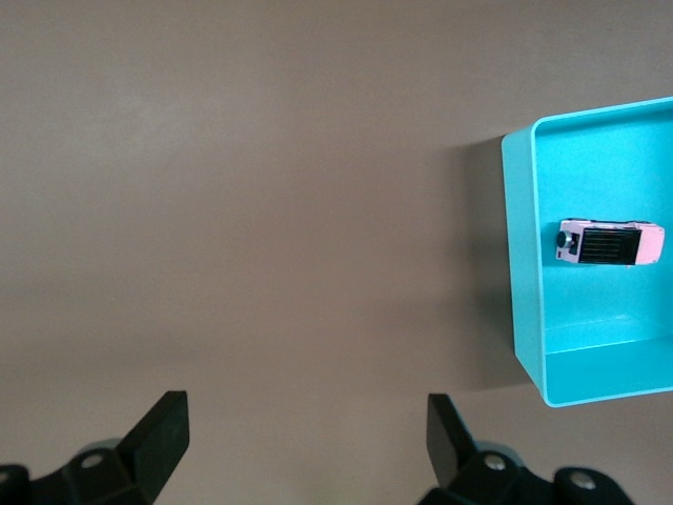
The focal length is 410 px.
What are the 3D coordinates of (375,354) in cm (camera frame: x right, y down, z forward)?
(5.0, 13.6, 55.5)

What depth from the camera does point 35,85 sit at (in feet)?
1.561

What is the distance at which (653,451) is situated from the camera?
593 millimetres

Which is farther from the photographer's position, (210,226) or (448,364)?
(448,364)

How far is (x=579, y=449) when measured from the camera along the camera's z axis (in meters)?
0.592

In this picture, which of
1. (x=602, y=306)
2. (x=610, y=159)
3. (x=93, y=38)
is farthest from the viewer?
(x=602, y=306)

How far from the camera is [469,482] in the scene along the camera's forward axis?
97mm

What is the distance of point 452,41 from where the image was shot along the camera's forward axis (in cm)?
46.8

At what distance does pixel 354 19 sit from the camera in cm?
46.3

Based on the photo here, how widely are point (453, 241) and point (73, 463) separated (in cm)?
47.6

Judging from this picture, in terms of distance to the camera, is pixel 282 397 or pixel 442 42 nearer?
pixel 442 42

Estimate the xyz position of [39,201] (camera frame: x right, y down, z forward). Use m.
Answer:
(-0.376, -0.066, 0.506)

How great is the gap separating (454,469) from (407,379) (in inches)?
18.47

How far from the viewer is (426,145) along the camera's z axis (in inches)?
19.48

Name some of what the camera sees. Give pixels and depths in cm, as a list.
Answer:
- bin (521, 264): 48.7 cm
- jeep (610, 245): 47.8 cm

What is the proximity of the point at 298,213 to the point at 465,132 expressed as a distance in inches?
8.93

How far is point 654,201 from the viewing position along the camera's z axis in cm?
51.5

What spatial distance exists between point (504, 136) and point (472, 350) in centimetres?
28.4
